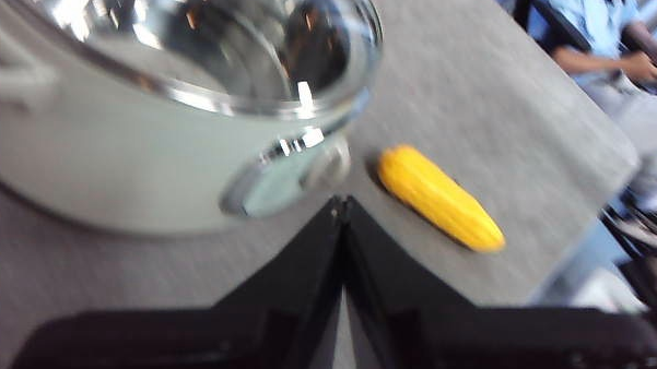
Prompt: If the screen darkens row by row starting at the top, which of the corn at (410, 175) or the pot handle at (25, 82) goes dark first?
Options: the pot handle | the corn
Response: the pot handle

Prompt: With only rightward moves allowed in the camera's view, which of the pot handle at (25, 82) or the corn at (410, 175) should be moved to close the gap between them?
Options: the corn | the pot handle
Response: the pot handle

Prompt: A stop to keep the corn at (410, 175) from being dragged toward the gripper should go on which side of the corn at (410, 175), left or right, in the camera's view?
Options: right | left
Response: left

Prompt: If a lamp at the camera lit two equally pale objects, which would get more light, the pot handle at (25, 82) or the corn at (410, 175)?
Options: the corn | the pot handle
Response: the pot handle

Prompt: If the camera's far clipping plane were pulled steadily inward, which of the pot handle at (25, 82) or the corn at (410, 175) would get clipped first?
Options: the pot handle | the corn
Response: the corn

